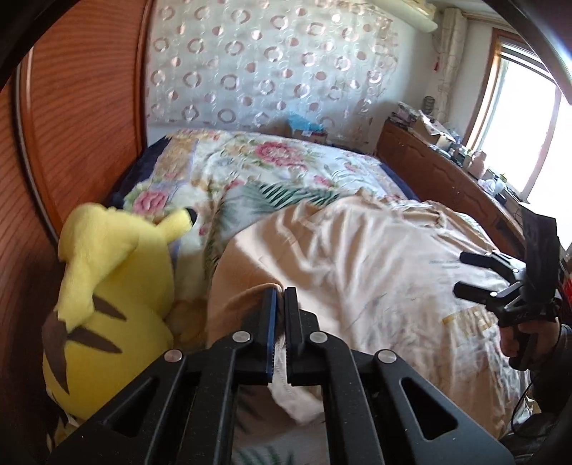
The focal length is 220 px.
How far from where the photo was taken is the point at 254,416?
0.380 ft

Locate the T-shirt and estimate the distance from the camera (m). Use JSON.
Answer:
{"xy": [357, 258], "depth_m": 0.239}

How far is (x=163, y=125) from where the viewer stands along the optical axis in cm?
150.6

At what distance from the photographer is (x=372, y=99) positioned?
1.597 metres

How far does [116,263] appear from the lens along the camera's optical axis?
24.6 cm

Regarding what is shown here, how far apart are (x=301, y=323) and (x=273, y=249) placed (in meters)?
0.148

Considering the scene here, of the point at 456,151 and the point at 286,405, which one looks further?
the point at 456,151

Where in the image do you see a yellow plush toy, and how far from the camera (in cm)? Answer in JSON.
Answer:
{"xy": [107, 286], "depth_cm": 23.4}

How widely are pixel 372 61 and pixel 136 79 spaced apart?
182.4 cm

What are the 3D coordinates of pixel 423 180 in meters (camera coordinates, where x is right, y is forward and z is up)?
(1.145, 1.460, 0.490)

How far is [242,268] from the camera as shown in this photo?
6.35 inches

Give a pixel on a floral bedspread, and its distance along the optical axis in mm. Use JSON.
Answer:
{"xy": [271, 161], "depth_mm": 952}

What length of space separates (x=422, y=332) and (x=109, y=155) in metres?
0.943

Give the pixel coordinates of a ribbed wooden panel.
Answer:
(72, 107)

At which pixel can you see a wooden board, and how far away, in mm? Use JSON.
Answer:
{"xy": [446, 171], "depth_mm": 1225}

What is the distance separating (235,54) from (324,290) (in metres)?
1.837

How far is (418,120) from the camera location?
141.6cm

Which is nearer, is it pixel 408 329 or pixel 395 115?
pixel 408 329

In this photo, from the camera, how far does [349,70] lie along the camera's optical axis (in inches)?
55.19

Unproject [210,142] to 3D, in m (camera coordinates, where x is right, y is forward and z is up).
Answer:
(-0.346, 0.971, 0.481)

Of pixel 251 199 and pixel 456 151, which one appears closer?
pixel 251 199

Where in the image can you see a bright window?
[518, 125]

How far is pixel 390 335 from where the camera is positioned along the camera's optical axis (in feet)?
0.581
